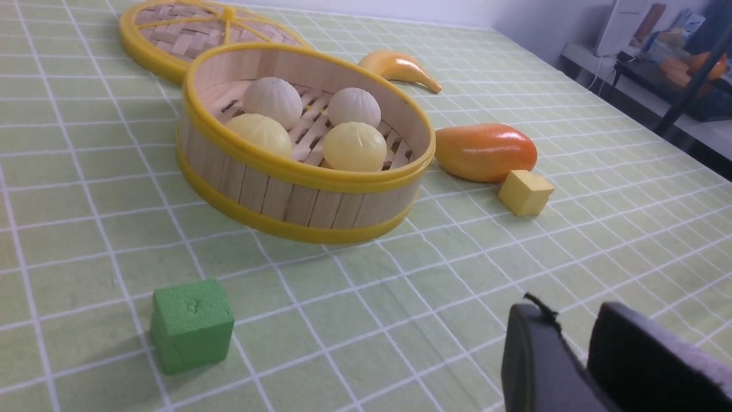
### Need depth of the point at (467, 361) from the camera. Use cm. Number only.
35.6

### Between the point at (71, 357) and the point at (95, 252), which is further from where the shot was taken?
point at (95, 252)

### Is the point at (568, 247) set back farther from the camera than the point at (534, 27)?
no

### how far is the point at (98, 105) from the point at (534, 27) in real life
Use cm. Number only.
102.1

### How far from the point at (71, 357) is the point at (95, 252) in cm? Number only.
7.9

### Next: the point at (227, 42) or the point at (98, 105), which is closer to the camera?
point at (98, 105)

